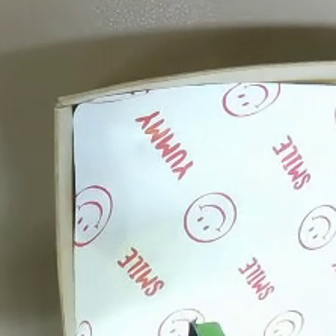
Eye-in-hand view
Prompt: Which is further off, the point at [299, 261] or the point at [45, 160]? Answer in a sentence.
Response: Of the point at [299, 261] and the point at [45, 160], the camera is farther from the point at [299, 261].

Prompt: Determine the distance from the empty lined box at pixel [252, 260] to the point at [33, 303]. Answer in a sentence.
Response: The point at [33, 303] lies at a distance from the empty lined box at pixel [252, 260] of about 75 mm.

Prompt: dist the point at [45, 160] to the point at [278, 174]? Answer in a sentence.
Response: Measured point to point, the point at [45, 160] and the point at [278, 174] are 75 mm apart.

Prompt: What is the distance between the camera and the empty lined box at pixel [252, 260]? Answer in a sentence.
Response: Measured from the camera, the empty lined box at pixel [252, 260] is 186 mm away.

Prompt: Depth estimate for the point at [53, 176], please. Answer in a sentence.
Response: Measured from the camera, the point at [53, 176] is 153 mm away.

Prompt: So which is further, the point at [278, 174] or the point at [168, 85]? Answer in a sentence.
Response: Checking the point at [278, 174] against the point at [168, 85], the farther from the camera turns out to be the point at [278, 174].

